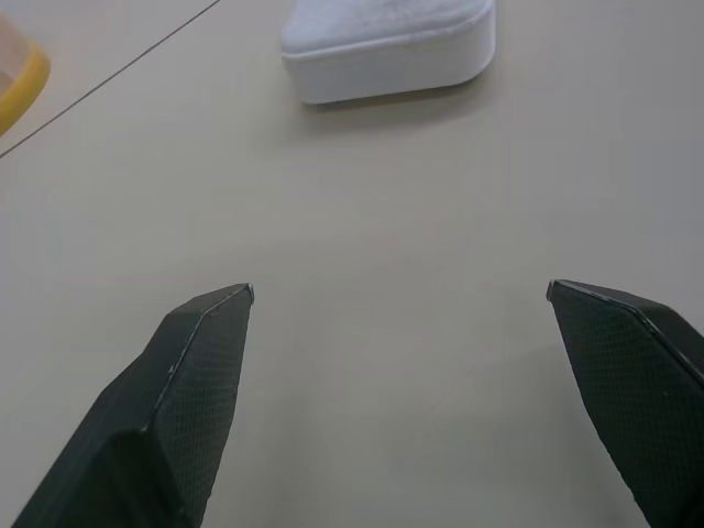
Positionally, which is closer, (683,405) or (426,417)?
(683,405)

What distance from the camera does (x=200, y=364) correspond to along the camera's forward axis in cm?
6.9

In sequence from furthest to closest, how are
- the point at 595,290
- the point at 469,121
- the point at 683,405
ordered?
the point at 469,121
the point at 595,290
the point at 683,405

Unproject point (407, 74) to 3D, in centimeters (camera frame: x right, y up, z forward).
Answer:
(2.0, 6.8, 15.4)

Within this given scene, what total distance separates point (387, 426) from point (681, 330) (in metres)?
0.062

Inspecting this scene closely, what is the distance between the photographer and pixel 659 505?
0.066m

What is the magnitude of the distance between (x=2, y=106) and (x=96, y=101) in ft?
0.180

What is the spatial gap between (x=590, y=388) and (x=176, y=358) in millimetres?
77

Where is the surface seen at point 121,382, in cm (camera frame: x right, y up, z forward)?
(-3.2, -1.6, 6.1)

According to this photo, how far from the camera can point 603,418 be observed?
0.264 ft

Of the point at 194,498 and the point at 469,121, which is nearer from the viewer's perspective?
the point at 194,498

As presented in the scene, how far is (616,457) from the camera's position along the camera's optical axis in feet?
0.252

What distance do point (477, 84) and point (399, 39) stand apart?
0.039m

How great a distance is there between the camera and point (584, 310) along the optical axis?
86 millimetres

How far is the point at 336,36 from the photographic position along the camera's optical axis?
148mm

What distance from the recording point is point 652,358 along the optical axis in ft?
0.217

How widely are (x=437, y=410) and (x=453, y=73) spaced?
11.5 cm

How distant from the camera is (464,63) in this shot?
0.489 feet

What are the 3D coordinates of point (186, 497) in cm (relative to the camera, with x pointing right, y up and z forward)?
(-2.4, -3.4, 6.3)

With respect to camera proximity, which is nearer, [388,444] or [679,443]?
[679,443]

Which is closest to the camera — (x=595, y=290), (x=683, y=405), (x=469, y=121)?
(x=683, y=405)

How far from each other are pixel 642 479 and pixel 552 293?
0.040 metres

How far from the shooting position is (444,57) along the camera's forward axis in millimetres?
147
